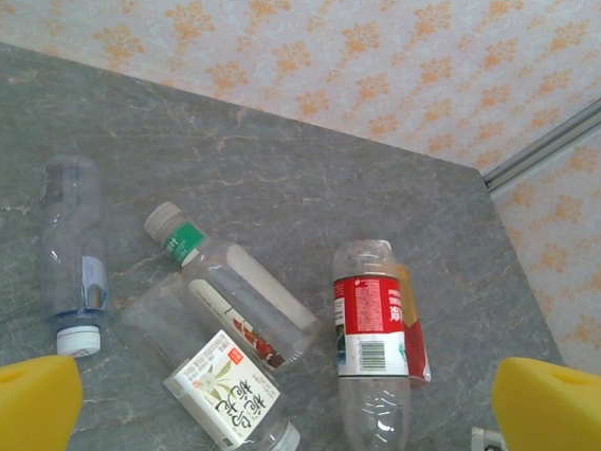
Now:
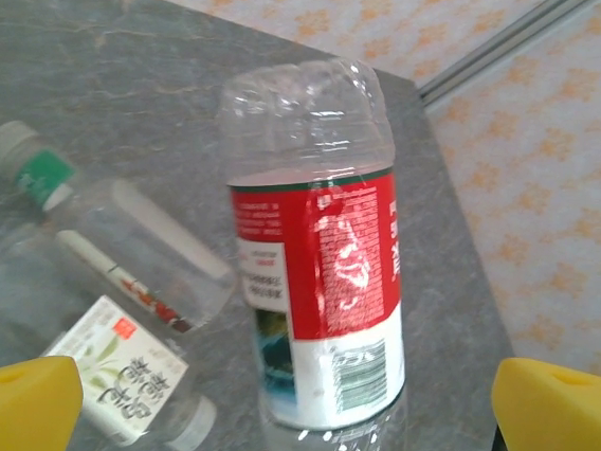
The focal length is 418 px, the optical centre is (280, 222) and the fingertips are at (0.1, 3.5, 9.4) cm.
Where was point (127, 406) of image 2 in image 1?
[235, 416]
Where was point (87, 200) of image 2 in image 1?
[209, 260]
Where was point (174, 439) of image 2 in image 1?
out of view
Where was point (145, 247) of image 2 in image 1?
[251, 297]
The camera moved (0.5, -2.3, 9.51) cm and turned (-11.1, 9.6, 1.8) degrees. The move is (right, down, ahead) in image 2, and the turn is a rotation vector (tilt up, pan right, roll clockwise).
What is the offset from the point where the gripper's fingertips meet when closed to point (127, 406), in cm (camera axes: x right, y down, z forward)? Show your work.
Same point in image 1: (235, 416)
Lens distortion: small
Corrected for the turn = (235, 416) rotated by (11.1, -9.6, -1.8) degrees = (172, 331)
Shift in y = 331 - 406 = -75 px
Pixels from centre = 331 - 222 = 109 px
Depth = (focal length × move down - pixels from centre × move ahead) / shift = (418 × (-2.3) - 109 × 9.51) / (-75) = (-961.4 - 1036.59) / (-75) = -1997.99 / (-75) = 26.6 cm
Right of the camera ≈ -9.9 cm
Down from the camera ≈ 11.9 cm
Offset = (right, down, depth) - fingertips = (-9.9, 11.9, 26.6) - (0.1, 3.5, 9.4) = (-10.0, 8.4, 17.2) cm
Between the fingers? no
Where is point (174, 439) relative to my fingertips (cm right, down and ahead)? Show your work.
Same point in image 1: out of view, so can't triangulate
Depth ≈ 28.9 cm
Right of the camera ≈ -7.4 cm
Down from the camera ≈ 15.2 cm
Offset = (right, down, depth) - fingertips = (-7.4, 15.2, 28.9) - (0.1, 3.5, 9.4) = (-7.5, 11.7, 19.5) cm
Between the fingers? no
